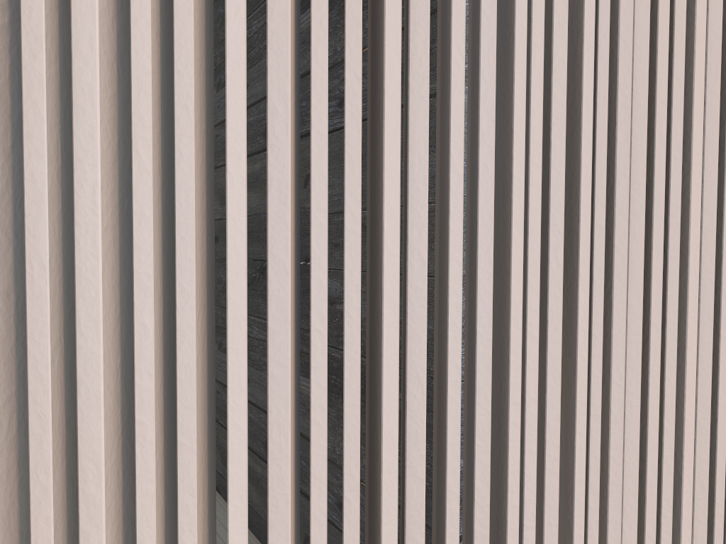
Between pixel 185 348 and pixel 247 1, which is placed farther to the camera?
pixel 247 1

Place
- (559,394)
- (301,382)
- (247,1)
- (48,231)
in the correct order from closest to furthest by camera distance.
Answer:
(48,231) < (559,394) < (301,382) < (247,1)

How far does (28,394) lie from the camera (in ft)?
1.18

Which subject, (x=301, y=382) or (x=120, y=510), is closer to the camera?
(x=120, y=510)

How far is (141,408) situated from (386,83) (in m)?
0.28

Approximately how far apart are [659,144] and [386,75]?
1.04ft

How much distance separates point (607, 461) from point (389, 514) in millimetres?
254

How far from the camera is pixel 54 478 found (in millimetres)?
365

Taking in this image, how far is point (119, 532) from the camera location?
1.31ft

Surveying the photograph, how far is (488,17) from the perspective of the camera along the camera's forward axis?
0.51 meters

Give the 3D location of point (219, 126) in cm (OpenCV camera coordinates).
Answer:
(-55, -56, 240)

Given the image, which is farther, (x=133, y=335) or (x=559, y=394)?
(x=559, y=394)

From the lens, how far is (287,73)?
1.39 ft

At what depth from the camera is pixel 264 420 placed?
2.03 meters

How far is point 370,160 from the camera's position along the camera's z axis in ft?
1.68

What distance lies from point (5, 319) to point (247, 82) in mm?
1882

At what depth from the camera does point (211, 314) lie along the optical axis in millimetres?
447

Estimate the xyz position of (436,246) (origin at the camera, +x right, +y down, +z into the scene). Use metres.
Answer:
(0.06, -0.02, 0.55)

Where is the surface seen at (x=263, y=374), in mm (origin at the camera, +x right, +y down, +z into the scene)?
(-322, 331, 2032)

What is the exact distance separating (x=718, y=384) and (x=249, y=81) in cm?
178

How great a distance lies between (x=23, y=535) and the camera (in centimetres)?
38

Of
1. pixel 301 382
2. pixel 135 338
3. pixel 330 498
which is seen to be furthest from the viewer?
pixel 301 382

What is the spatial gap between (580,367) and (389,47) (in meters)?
0.33
